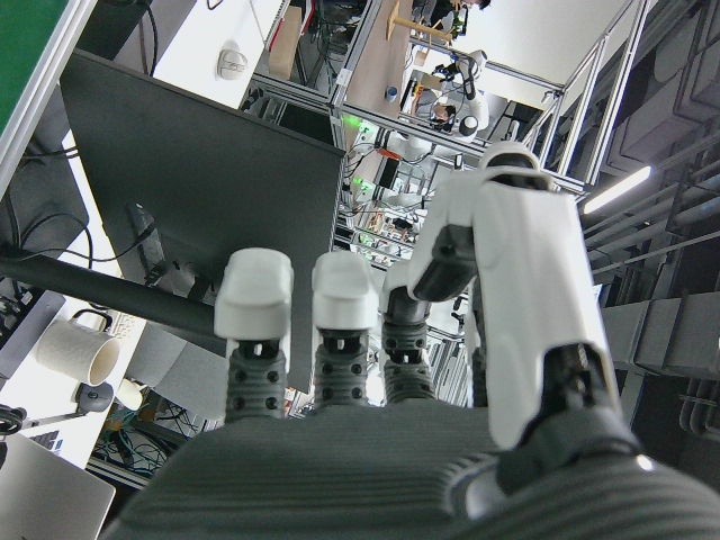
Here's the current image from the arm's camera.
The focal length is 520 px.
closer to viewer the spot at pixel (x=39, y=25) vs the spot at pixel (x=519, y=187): the spot at pixel (x=519, y=187)
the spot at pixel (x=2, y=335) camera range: 713 mm
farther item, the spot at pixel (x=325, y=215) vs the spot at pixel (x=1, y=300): the spot at pixel (x=1, y=300)
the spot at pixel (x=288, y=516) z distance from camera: 154 mm
